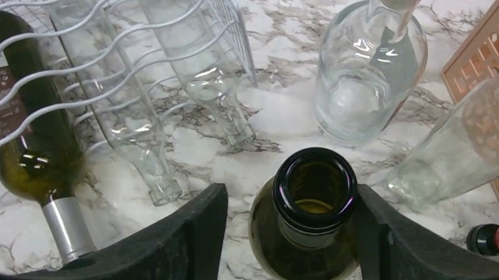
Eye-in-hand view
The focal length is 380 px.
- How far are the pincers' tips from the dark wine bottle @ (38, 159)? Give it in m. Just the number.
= 0.313
